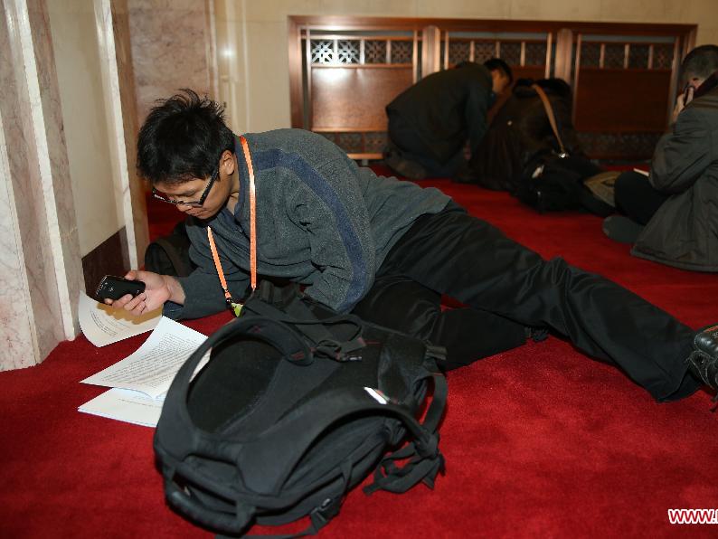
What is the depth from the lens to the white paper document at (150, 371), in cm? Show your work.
Opposite edges: (168, 318), (109, 418)
Actual size parallel to the image plane ≈ 28.9 cm
Size in pixels = √((168 - 109)² + (418 - 318)²) = 116 px
Focal length ≈ 630 px
Depth = focal length × actual size / size in pixels = 630 × 28.9 / 116 = 157.0 cm
